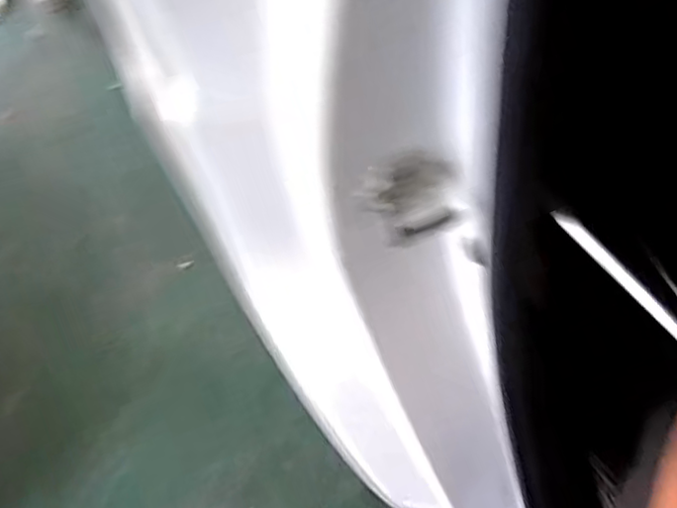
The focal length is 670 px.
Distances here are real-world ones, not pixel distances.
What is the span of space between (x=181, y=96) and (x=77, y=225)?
125.9 centimetres

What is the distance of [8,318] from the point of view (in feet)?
5.096

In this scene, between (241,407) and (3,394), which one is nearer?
(241,407)

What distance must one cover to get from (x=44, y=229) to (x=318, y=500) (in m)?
0.841

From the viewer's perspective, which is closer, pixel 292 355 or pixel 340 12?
pixel 340 12

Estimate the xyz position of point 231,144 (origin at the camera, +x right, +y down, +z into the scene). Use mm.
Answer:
(-56, -61, 382)

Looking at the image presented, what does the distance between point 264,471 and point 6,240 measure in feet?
2.592

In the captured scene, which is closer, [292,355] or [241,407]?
[292,355]

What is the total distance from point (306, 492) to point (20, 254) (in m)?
0.828

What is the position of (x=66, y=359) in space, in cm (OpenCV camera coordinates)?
(-54.4, 21.6, 147.7)

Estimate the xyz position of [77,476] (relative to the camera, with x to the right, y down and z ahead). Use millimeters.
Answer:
(-476, 417, 1350)

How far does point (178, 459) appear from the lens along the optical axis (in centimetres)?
130.8

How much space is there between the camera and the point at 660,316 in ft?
1.145

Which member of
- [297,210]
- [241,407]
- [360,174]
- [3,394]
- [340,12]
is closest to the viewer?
[340,12]

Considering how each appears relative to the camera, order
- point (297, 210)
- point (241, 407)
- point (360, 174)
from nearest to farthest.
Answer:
point (360, 174), point (297, 210), point (241, 407)

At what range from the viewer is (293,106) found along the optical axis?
0.330 meters

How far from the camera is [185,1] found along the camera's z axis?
28.7 centimetres

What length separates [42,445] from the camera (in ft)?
4.575

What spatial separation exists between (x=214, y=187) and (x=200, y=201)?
2.7cm

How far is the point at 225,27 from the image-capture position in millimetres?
294

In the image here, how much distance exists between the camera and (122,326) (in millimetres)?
1461

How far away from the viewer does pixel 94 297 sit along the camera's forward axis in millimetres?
1504

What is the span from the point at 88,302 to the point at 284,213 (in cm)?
117.3
